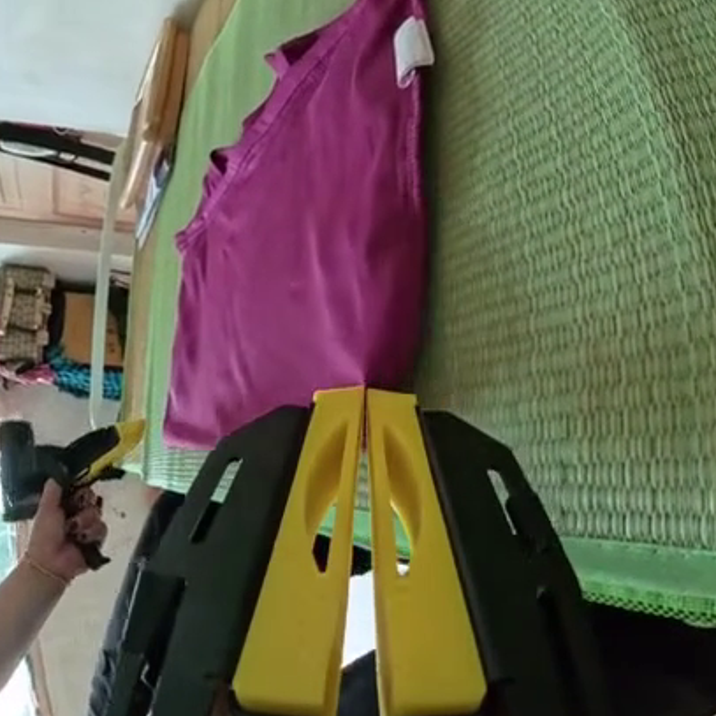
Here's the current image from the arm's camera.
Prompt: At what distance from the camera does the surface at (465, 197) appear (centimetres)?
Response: 26.5 centimetres.

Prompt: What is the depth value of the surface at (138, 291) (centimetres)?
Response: 126.6 centimetres.

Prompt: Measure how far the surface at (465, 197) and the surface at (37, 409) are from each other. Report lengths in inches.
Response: 140.3 inches.

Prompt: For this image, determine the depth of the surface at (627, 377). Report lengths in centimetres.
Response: 17.5 centimetres.

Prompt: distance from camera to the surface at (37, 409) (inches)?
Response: 117.1 inches.

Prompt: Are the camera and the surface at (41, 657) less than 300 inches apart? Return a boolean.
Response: True

